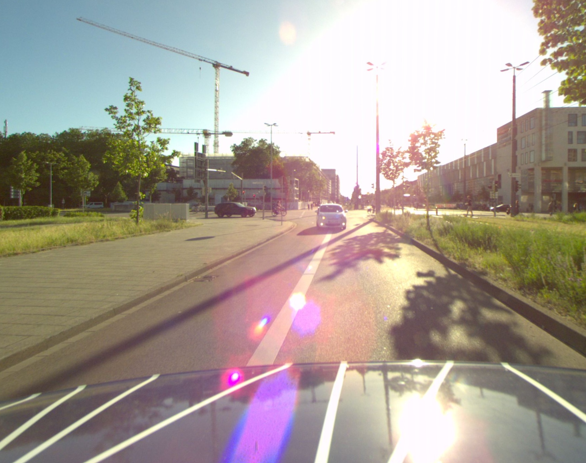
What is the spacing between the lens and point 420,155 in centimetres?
1369

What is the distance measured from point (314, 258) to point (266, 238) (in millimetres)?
5192

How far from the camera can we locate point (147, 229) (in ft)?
52.3

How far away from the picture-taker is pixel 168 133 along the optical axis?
661 inches

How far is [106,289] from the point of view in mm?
6670

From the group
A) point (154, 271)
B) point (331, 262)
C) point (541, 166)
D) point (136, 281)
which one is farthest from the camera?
point (541, 166)

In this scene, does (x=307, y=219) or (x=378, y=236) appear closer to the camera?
(x=378, y=236)

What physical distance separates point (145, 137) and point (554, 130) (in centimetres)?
7114

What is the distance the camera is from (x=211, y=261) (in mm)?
9366

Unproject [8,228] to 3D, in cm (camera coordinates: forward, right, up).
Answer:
(2333, -1759, 39)

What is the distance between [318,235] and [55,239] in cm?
999

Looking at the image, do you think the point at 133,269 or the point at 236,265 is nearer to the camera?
the point at 133,269

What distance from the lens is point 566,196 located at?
176 feet

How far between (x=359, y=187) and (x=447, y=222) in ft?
186

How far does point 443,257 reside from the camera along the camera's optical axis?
7983mm

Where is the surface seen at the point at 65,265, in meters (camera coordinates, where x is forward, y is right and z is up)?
(9.02, -5.51, -0.78)

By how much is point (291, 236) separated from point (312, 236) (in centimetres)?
110

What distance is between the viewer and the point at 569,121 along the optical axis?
172 feet

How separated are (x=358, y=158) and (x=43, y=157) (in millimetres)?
79389

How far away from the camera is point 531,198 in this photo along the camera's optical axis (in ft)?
199

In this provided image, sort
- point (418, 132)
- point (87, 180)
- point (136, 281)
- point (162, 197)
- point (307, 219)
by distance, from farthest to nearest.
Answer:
1. point (162, 197)
2. point (87, 180)
3. point (307, 219)
4. point (418, 132)
5. point (136, 281)

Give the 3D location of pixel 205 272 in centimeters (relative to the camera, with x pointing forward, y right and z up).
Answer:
(805, -197, -95)

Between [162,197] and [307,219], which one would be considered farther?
[162,197]
